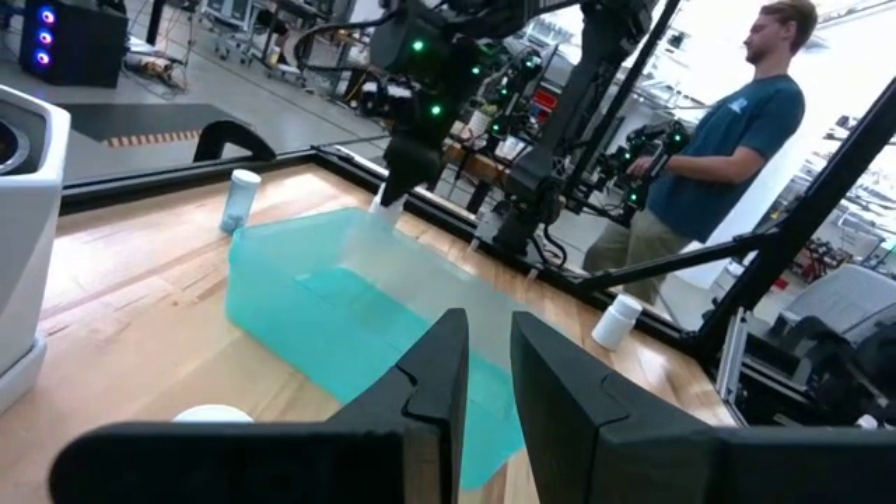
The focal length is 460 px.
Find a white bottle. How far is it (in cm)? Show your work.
Position in the image: (613, 326)
Edges: (601, 343), (633, 300)
Span in pixels = √((633 − 601)² + (343 − 300)²) = 54 px
Physical span ≈ 7.5 cm
Depth = focal length × physical span / span in pixels = 460 × 7.5 / 54 = 63.9 cm
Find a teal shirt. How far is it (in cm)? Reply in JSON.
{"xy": [753, 119], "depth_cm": 150.0}
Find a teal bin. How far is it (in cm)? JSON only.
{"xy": [340, 289], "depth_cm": 46.1}
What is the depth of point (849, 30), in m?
3.829
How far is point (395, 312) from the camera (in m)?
0.465
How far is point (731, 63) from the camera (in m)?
3.824
